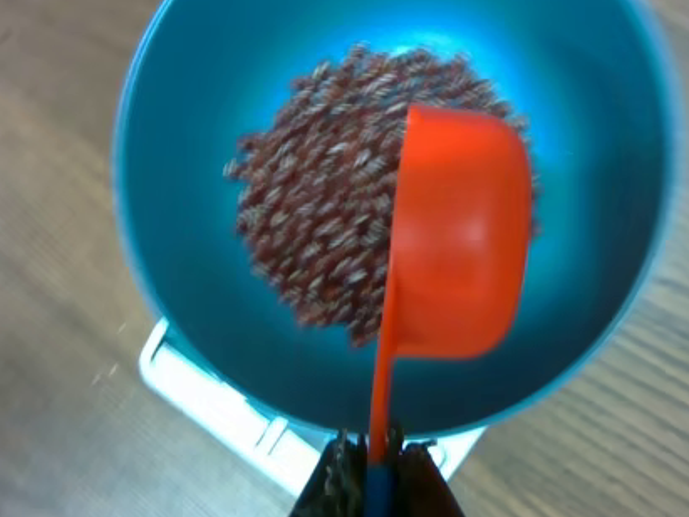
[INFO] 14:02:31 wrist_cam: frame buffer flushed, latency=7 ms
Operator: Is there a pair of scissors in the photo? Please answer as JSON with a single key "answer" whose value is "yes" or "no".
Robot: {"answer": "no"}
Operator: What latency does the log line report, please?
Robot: 7 ms
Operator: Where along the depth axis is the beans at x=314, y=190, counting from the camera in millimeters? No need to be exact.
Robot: 216 millimetres.
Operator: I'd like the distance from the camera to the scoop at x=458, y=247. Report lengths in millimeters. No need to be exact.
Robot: 116 millimetres.
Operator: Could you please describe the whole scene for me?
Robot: A gripper holds an orange-red scoop over a blue bowl that has a pile of small reddish-brown beans or grains in it. The bowl sits on a white object, and the surface beneath has a wood-grain look.
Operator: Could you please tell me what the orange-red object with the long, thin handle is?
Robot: It is a scoop.
